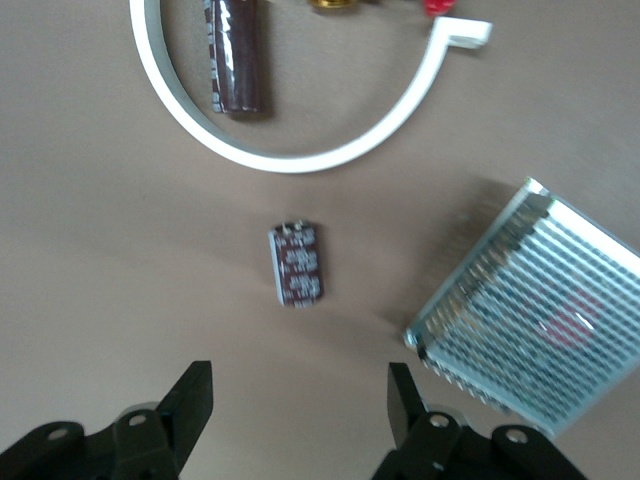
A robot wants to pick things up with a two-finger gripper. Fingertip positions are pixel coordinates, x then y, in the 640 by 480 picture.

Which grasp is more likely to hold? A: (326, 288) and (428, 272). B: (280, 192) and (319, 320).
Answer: B

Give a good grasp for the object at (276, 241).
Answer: [[261, 264], [337, 256]]

